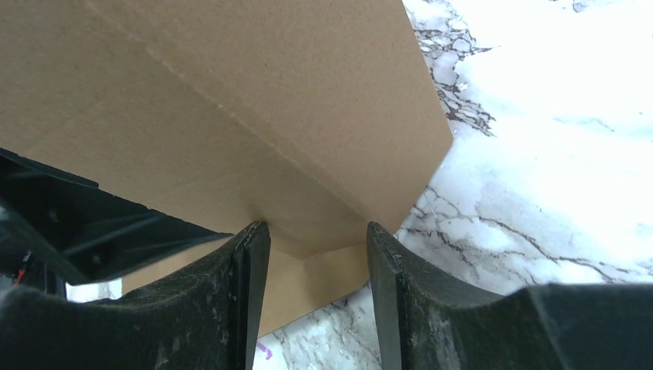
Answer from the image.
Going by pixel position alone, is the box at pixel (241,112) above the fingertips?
Yes

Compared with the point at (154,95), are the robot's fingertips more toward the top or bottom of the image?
Bottom

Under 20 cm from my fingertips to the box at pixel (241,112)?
Yes

